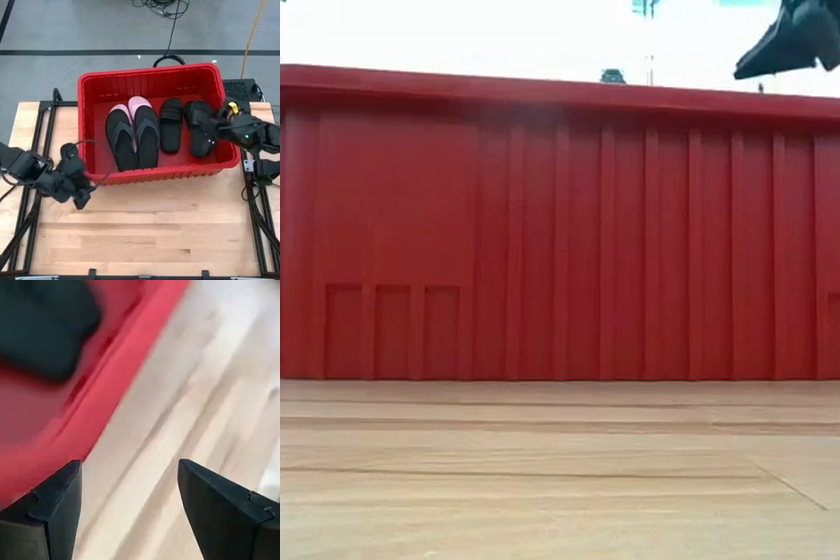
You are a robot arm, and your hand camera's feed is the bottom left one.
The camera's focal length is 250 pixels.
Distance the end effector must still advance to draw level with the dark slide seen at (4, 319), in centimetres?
20.3 cm
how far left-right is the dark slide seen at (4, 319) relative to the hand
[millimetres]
Left by 125 mm
